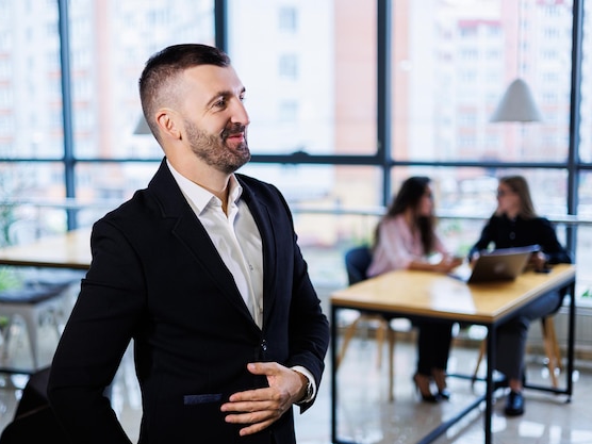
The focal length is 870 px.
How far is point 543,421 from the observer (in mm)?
4311

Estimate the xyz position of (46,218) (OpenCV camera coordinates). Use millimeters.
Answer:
(-2009, -26, 7002)

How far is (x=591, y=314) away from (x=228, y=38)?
3.17 meters

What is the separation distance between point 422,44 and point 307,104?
93 centimetres

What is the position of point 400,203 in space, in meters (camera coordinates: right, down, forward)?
(0.60, -0.10, 4.97)

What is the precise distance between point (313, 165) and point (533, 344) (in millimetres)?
1935

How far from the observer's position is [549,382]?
16.1 ft

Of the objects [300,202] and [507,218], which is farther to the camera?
[300,202]

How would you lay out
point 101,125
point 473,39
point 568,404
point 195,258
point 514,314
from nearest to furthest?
point 195,258
point 514,314
point 568,404
point 473,39
point 101,125

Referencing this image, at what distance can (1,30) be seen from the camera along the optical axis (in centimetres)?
720

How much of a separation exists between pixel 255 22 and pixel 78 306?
16.5ft

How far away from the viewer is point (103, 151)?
6.95 m

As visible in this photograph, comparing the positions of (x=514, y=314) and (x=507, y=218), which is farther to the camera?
(x=507, y=218)

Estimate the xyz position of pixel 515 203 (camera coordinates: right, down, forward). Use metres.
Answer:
(1.23, -0.10, 4.88)

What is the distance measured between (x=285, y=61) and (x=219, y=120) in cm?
474

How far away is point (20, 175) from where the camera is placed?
282 inches

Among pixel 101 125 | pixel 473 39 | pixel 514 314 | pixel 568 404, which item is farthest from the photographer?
pixel 101 125

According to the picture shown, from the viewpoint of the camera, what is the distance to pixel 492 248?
510cm

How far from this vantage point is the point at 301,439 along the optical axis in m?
4.07

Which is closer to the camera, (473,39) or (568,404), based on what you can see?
(568,404)

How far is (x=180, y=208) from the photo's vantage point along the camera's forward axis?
1.62 meters

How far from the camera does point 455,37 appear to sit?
18.5 feet

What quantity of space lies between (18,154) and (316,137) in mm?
2668
